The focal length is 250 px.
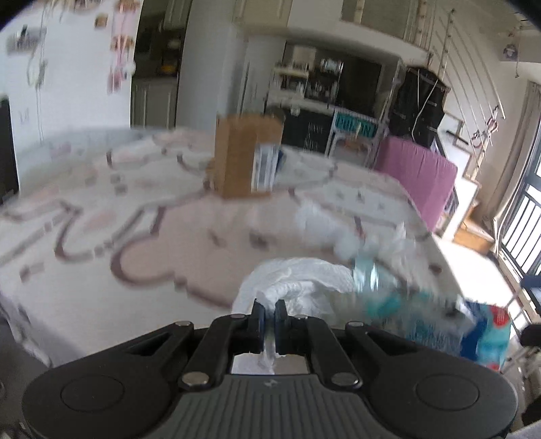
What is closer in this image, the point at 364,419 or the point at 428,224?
the point at 364,419

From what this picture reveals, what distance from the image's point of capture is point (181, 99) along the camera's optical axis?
195.0cm

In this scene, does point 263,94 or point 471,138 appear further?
point 263,94

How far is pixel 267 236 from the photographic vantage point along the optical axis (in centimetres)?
32.8

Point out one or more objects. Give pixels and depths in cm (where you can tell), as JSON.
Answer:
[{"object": "purple block", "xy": [416, 171], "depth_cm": 172.5}, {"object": "crumpled white paper towel", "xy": [298, 282]}]

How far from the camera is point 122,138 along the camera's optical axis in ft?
2.053

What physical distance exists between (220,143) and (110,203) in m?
0.194

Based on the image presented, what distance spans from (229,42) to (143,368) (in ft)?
7.849

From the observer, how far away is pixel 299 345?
90 mm

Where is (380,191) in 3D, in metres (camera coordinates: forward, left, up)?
(0.562, -0.266, 0.135)

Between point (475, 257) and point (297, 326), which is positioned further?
point (475, 257)

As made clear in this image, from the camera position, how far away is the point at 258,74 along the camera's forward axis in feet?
6.815

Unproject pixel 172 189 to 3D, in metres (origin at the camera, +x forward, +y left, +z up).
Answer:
(0.391, 0.163, 0.096)

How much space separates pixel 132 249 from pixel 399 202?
0.541 meters

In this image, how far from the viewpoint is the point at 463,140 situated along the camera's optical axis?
1.601 m

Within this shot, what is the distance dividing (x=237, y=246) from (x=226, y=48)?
2180 mm

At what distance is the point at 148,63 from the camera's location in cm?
201.3

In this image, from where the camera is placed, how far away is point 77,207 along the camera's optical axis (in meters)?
0.300
